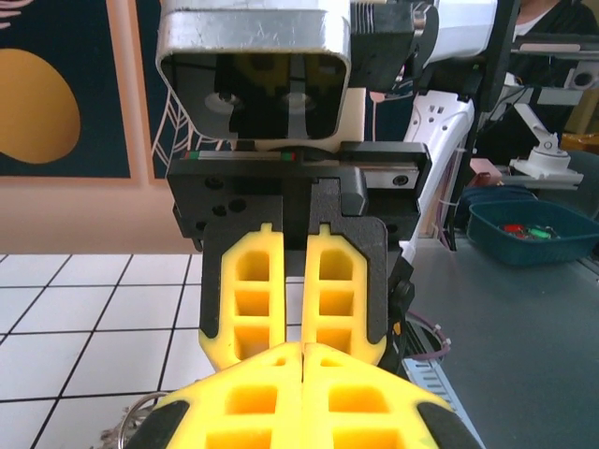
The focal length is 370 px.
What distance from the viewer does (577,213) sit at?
75.9 cm

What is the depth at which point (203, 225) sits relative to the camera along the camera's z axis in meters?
0.154

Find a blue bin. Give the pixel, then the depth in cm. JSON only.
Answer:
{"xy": [524, 229], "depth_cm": 79.8}

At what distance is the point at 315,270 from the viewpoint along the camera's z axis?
117mm

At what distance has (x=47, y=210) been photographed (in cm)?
66.9

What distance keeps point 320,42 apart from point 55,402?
45.2cm

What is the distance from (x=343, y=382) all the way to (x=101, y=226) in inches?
28.62

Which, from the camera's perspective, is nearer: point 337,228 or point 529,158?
point 337,228

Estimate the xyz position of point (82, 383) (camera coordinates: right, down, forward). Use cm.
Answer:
(-23.5, 17.2, 40.0)

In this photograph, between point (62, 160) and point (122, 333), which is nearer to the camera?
point (122, 333)

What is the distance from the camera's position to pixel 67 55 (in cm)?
57.2

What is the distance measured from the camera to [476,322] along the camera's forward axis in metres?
0.540

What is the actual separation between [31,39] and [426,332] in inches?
28.52

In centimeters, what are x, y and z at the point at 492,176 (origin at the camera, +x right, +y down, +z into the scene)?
(44.6, -11.5, 84.2)

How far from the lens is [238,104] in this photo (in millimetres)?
104

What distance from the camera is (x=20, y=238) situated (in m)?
0.680

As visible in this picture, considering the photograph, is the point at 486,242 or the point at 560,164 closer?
the point at 486,242

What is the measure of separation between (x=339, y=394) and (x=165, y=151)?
0.654 m
